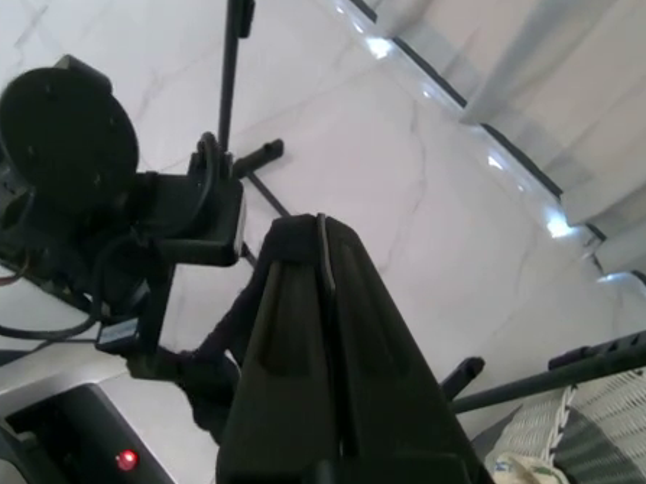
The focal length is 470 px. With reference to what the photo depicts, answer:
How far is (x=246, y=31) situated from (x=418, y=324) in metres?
0.746

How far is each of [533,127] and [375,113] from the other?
44.2 cm

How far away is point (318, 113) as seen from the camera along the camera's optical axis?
4.449 feet

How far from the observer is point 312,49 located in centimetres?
146.0

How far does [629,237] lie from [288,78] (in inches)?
39.37

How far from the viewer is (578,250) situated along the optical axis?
4.432ft

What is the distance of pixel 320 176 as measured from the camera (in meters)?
1.260

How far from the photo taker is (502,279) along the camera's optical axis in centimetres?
125.4

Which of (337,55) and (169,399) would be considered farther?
(337,55)

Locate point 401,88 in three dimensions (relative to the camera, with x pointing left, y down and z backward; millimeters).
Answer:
(-236, -471, -1471)

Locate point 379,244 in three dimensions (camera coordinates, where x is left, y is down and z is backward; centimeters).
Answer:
(-14.0, 0.8, -121.0)

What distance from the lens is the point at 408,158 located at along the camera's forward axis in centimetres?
135.6

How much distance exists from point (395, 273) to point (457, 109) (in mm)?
612

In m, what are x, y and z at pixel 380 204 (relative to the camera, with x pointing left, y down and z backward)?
(-0.150, -0.099, -1.267)

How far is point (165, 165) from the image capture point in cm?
114.6

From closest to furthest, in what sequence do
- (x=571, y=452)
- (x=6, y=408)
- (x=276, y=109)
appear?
(x=6, y=408) → (x=571, y=452) → (x=276, y=109)

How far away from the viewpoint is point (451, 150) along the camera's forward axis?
140.7cm

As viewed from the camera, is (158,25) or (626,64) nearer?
(626,64)

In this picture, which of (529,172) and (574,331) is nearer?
(574,331)

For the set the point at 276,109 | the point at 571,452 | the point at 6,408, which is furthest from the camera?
the point at 276,109

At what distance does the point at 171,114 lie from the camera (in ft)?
4.013

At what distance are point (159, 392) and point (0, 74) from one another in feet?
3.273

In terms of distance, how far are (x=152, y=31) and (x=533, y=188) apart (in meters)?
1.202
